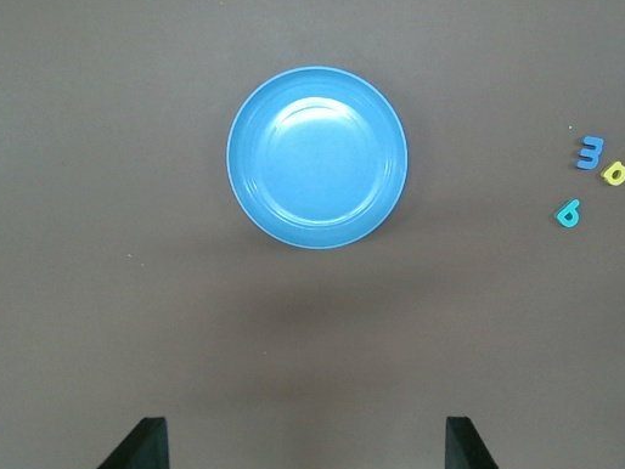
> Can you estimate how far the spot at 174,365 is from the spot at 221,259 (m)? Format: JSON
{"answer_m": 0.16}
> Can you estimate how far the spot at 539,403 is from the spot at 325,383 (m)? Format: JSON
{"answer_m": 0.29}
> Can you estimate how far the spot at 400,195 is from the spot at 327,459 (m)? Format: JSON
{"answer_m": 0.37}
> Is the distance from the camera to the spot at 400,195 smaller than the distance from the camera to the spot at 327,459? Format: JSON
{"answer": true}
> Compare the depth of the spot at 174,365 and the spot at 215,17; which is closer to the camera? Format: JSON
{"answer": "spot at 215,17"}
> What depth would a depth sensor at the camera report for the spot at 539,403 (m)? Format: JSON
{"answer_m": 0.61}
